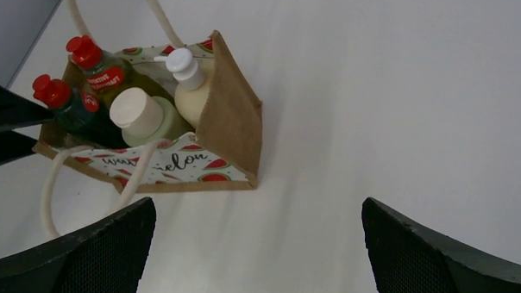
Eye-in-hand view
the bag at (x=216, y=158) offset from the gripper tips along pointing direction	6.7 in
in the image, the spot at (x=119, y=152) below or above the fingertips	above
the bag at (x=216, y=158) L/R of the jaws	left
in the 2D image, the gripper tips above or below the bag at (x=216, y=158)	below
